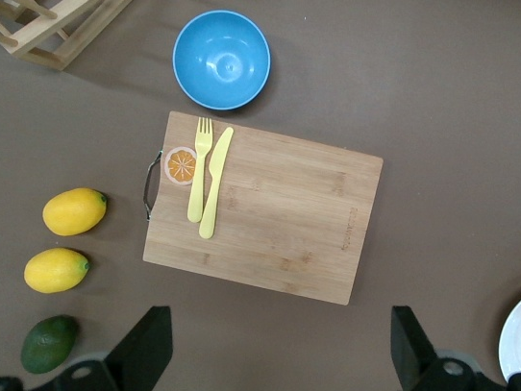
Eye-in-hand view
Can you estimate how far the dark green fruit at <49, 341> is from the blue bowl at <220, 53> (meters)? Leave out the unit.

0.494

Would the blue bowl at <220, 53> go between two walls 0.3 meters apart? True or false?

true

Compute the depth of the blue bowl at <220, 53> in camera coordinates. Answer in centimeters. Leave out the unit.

54.3

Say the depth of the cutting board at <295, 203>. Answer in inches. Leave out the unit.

22.3

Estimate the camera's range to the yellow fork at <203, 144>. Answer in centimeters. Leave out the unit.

55.1

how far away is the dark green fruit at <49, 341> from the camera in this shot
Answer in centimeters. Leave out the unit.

54.5

